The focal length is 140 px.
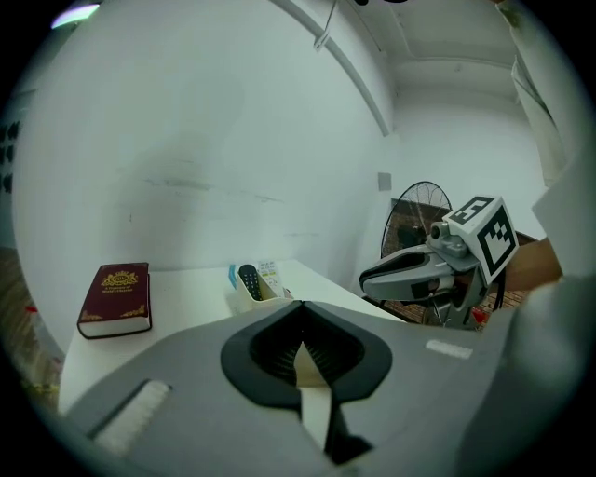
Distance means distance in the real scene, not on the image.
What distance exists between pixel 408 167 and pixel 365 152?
0.681 meters

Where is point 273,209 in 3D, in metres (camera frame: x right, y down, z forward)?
(-0.108, -0.116, 0.574)

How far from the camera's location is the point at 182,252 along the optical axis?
371mm

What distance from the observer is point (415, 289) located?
0.381ft

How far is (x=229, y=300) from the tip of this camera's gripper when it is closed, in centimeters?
31.9

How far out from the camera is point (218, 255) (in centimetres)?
46.3

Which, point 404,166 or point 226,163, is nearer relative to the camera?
point 226,163

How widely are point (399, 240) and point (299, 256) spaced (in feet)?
2.285

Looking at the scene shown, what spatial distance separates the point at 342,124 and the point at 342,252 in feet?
3.084

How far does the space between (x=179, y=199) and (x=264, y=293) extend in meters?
0.363

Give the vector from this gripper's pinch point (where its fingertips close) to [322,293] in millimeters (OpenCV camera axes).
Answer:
(76, 149, 373)

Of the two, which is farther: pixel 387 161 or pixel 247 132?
pixel 387 161

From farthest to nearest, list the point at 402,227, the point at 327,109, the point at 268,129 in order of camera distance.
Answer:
the point at 402,227
the point at 327,109
the point at 268,129

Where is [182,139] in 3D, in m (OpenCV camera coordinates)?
(-0.329, -0.277, 0.280)

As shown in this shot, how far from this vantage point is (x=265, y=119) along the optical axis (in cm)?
42.4

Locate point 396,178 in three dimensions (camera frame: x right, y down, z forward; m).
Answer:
(1.066, -0.645, 1.303)

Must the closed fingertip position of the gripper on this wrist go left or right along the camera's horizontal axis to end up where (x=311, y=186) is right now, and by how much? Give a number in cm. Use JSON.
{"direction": "right", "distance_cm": 5.4}

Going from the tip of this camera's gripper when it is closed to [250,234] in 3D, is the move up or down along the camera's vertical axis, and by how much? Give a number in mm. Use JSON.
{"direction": "up", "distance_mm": 64}

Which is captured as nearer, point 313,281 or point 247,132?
point 247,132

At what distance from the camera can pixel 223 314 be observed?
0.282 meters

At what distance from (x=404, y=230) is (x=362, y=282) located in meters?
0.924

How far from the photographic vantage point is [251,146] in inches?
16.97

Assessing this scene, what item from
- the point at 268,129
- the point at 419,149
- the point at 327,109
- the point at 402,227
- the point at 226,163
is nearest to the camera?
the point at 226,163

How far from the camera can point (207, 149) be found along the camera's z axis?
13.35 inches

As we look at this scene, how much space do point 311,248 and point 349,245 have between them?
540 mm

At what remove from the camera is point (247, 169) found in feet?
1.473

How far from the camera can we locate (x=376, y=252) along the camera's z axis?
1.969 m
